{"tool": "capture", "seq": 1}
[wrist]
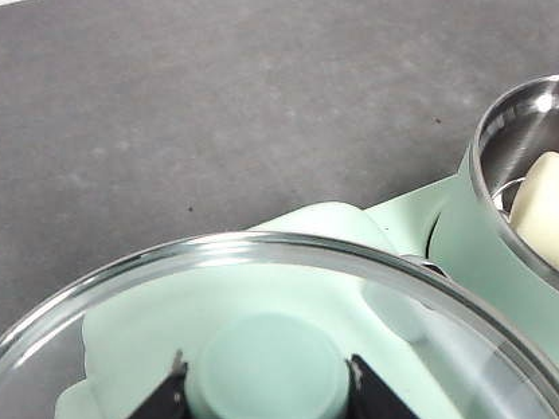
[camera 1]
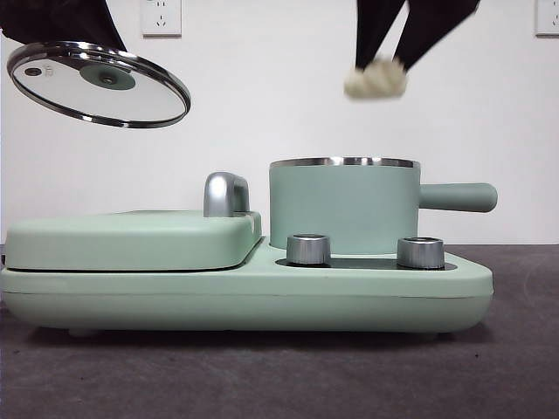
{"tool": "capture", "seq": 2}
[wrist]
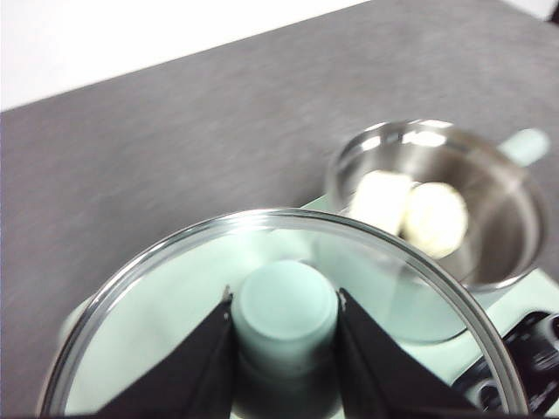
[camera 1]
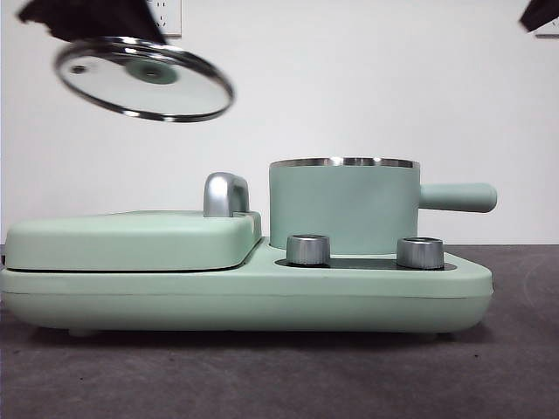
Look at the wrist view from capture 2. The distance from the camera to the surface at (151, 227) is 42 cm.
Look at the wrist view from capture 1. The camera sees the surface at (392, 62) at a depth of 55 cm.
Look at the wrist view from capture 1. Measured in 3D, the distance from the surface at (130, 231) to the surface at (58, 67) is 19 cm.
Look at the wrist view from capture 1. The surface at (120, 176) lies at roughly 45 cm from the camera.
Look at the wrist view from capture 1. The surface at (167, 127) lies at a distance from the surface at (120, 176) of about 6 cm.
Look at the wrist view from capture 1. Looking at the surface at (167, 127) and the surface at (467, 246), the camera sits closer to the surface at (467, 246).
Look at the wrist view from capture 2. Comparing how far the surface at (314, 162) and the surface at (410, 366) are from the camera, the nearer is the surface at (410, 366).
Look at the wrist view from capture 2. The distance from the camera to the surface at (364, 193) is 30 cm.
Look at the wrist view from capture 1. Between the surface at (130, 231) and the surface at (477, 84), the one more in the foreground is the surface at (130, 231).
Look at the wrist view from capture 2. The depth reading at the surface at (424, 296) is 18 cm.
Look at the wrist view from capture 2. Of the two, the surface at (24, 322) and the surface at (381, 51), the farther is the surface at (381, 51).
